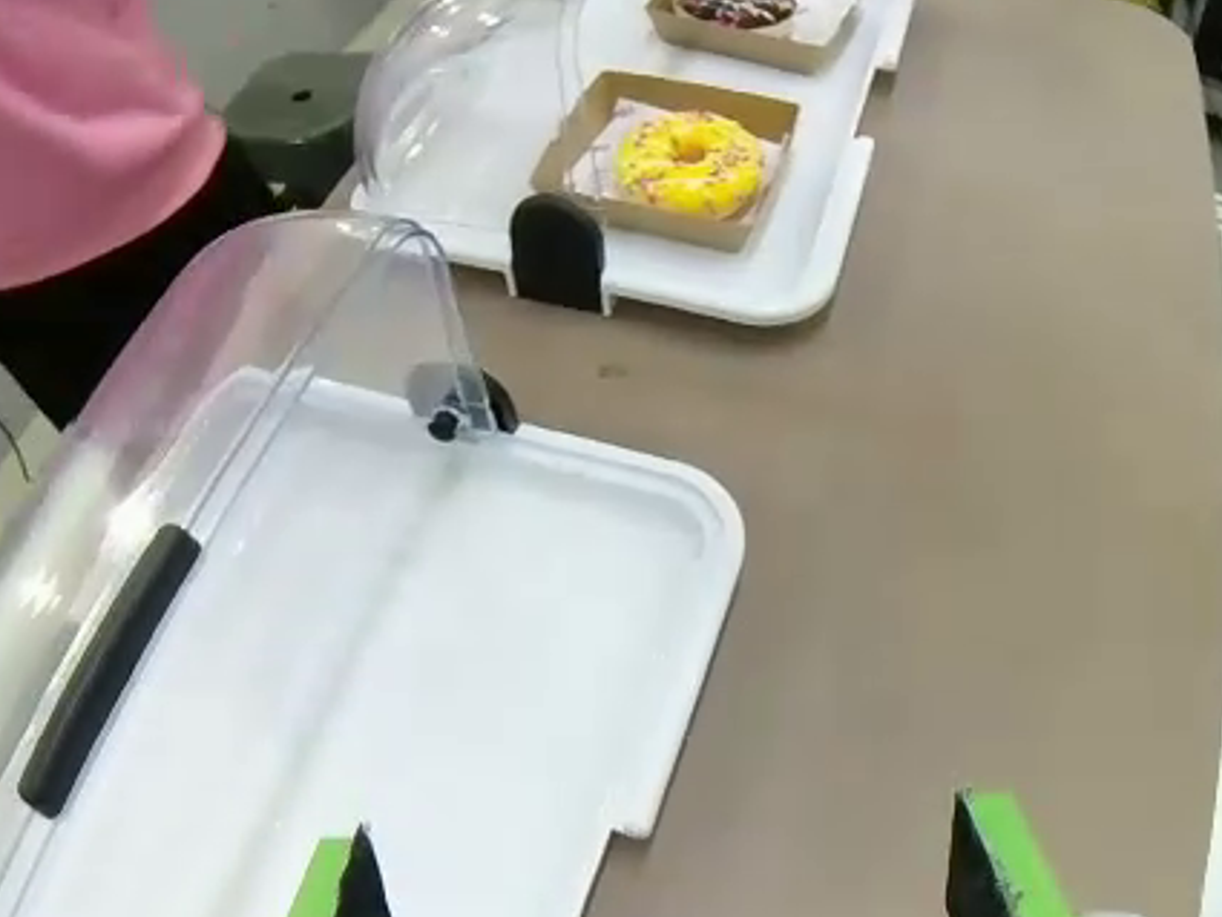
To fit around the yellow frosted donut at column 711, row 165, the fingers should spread 90 mm.
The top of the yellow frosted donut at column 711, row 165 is 39 mm above the table.
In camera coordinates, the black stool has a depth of 1534 mm.
